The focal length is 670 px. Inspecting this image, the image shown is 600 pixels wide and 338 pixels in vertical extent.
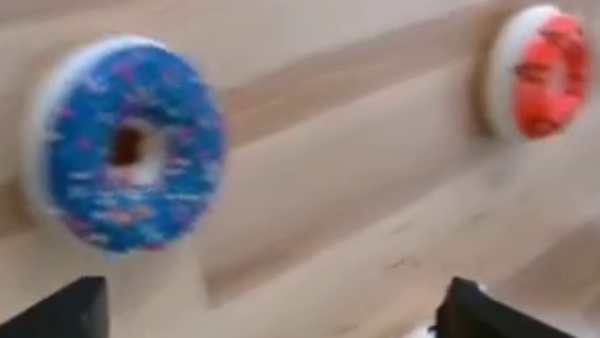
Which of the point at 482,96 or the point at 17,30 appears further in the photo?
the point at 482,96

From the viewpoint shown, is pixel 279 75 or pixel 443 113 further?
pixel 443 113

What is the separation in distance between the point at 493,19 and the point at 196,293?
0.482 feet

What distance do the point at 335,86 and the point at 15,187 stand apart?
99 millimetres

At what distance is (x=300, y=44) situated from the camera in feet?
0.627

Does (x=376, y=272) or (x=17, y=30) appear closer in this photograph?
(x=17, y=30)

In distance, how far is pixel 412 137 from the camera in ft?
0.764

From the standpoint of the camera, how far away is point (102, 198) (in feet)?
0.444

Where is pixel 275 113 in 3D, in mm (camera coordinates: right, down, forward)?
(-8, -16, 190)

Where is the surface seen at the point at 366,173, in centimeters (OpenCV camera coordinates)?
(2.1, 0.2, 22.1)

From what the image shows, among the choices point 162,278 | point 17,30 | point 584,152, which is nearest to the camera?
point 17,30

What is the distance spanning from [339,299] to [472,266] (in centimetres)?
7.5

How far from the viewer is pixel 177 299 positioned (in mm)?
178

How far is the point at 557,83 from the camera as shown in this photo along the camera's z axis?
24.9 centimetres

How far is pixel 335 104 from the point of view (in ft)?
0.673

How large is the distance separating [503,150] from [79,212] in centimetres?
18.6

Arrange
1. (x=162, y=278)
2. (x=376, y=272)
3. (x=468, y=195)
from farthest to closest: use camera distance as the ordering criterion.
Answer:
1. (x=468, y=195)
2. (x=376, y=272)
3. (x=162, y=278)

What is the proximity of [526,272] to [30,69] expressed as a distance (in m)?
0.235

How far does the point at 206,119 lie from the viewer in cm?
15.0

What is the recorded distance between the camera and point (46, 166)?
129 millimetres

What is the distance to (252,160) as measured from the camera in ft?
0.614

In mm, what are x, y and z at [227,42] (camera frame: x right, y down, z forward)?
(-19, -33, 174)

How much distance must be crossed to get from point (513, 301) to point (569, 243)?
0.046 m
